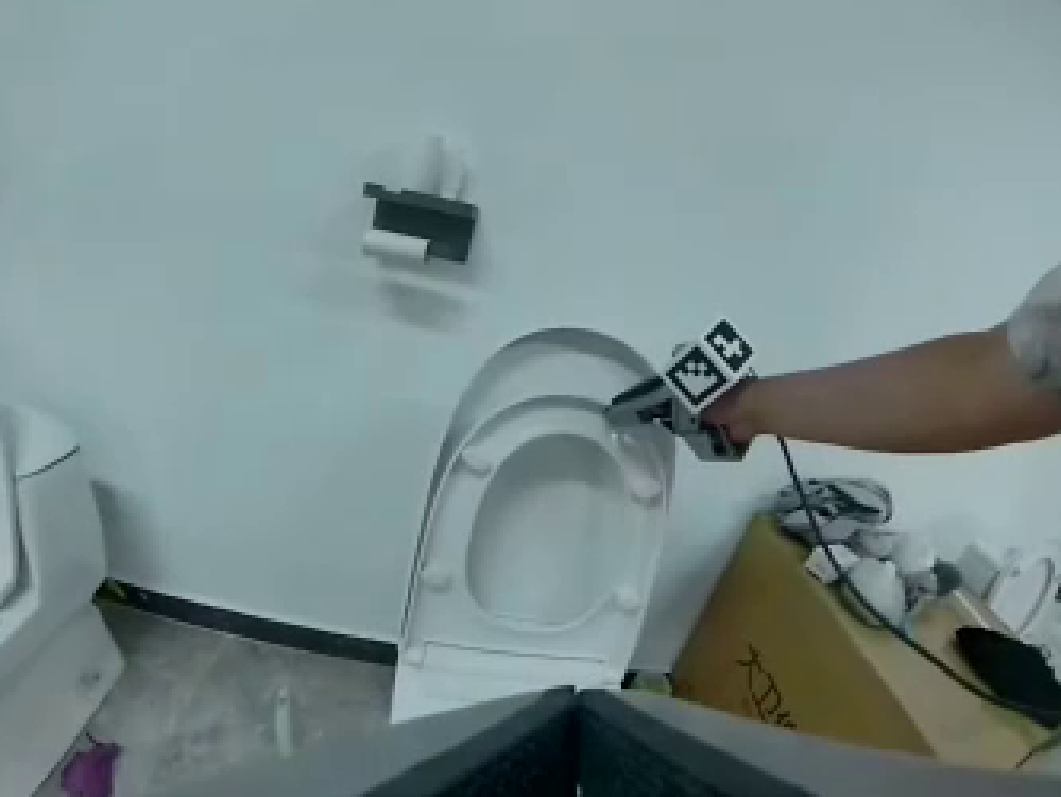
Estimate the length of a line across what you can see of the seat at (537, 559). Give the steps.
Actual size ≈ 36.0 cm
Edge pixels: (429, 532), (649, 587)
Size in the image = √((649 − 429)² + (587 − 532)²) = 227 px
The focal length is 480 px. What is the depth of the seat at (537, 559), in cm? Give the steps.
Depth = focal length × actual size / size in the image = 480 × 36.0 / 227 = 76.1 cm
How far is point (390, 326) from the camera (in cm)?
84.8
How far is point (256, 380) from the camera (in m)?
0.859
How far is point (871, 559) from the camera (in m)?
0.905
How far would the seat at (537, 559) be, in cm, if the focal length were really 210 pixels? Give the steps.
Depth = focal length × actual size / size in the image = 210 × 36.0 / 227 = 33.3 cm
